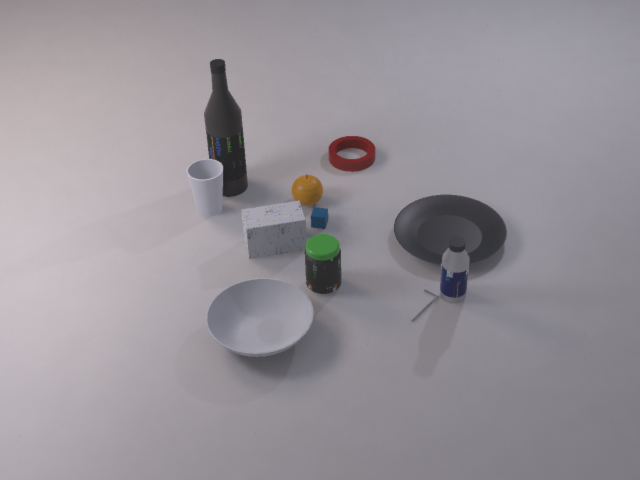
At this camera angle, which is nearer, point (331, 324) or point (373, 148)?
point (331, 324)

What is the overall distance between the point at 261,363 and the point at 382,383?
8.45 inches

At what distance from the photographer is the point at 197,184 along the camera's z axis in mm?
1962

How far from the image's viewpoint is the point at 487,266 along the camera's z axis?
1.885 meters

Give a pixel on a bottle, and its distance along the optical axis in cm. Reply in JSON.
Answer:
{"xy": [225, 132], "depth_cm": 197.0}

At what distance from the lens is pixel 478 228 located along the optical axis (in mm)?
1967

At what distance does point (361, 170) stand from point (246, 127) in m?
0.317

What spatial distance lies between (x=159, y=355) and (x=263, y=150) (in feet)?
2.113

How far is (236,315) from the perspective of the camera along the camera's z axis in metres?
1.787

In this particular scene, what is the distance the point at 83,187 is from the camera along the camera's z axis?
2113mm

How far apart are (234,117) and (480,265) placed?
569 mm

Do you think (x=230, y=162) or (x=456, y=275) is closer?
(x=456, y=275)

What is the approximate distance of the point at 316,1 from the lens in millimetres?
2757

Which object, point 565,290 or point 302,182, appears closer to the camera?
point 565,290

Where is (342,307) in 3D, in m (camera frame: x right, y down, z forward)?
(0.042, 0.125, 1.809)

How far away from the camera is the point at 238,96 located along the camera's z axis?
238.1 centimetres

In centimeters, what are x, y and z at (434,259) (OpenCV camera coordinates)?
(22.0, 3.8, 188.2)

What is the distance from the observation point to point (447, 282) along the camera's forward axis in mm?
1781

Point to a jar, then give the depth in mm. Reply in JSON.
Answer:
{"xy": [323, 264], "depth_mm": 1782}
